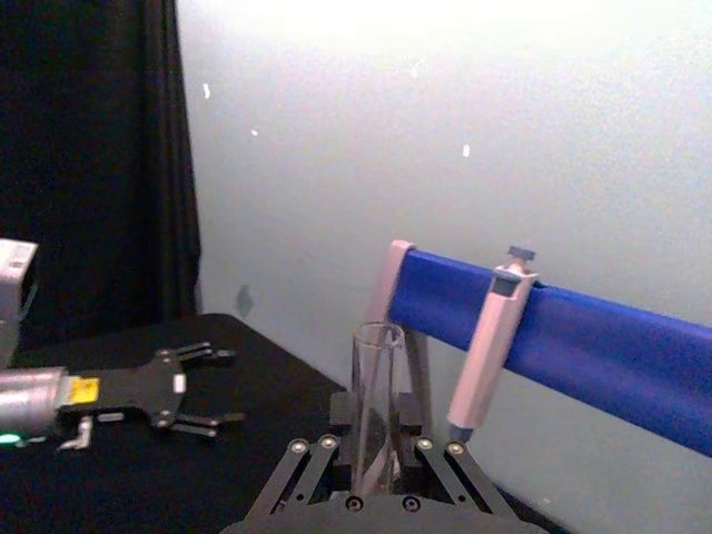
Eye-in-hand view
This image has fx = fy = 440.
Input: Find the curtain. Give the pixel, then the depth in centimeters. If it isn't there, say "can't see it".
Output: (90, 167), 85.8 cm
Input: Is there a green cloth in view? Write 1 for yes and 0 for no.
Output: 0
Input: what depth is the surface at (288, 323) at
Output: approximately 78.0 cm
